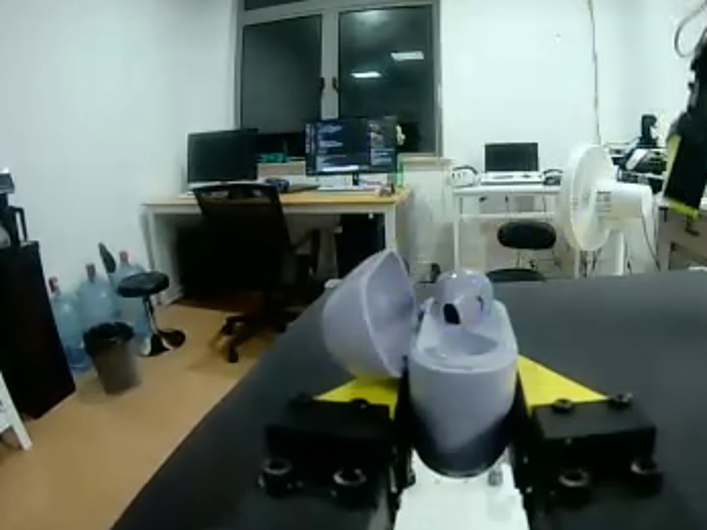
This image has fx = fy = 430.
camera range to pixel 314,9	2.8 m
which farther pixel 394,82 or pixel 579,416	pixel 394,82
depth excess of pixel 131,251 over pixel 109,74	0.4 m
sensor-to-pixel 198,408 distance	1.7 m
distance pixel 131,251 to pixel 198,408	1.3 m
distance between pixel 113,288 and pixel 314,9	2.4 m
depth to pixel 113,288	2.1 m
